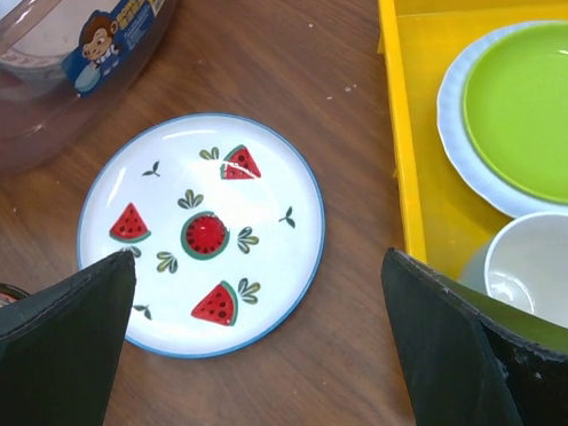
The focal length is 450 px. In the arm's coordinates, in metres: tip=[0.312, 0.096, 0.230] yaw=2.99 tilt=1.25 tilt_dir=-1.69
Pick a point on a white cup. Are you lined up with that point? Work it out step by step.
White cup: pixel (551, 262)
Where the gripper would land if lowered straight down: (292, 331)
Gap right in the picture ≈ 0.174 m
Gap up in the picture ≈ 0.034 m
Picture right, in the arm's axes = (cos(yaw), sin(yaw)) = (cos(2.99), sin(2.99)) = (-0.989, 0.151)
Picture up, in the arm's axes = (-sin(yaw), cos(yaw)) = (-0.151, -0.989)
Move = gap right × picture right + gap up × picture up = 0.174 × (-0.989, 0.151) + 0.034 × (-0.151, -0.989) = (-0.177, -0.007) m
Goal = tip + move = (0.312, 0.096) + (-0.177, -0.007) = (0.135, 0.089) m
Distance to move = √((-0.177)² + (-0.007)²) = 0.177 m
Lined up (within 0.02 m)? 0.177 ≥ 0.02, so no
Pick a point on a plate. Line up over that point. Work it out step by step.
Plate: pixel (212, 199)
Where the gripper would land if lowered straight down: (292, 331)
Gap right in the picture ≈ -0.065 m
Gap up in the picture ≈ 0.108 m
Picture right, in the arm's axes = (cos(yaw), sin(yaw)) = (cos(2.99), sin(2.99)) = (-0.989, 0.151)
Picture up, in the arm's axes = (-sin(yaw), cos(yaw)) = (-0.151, -0.989)
Move = gap right × picture right + gap up × picture up = -0.065 × (-0.989, 0.151) + 0.108 × (-0.151, -0.989) = (0.048, -0.117) m
Goal = tip + move = (0.312, 0.096) + (0.048, -0.117) = (0.360, -0.021) m
Distance to move = √(0.048² + (-0.117)²) = 0.126 m
Already lined up (within 0.02 m)? 0.126 ≥ 0.02, so no
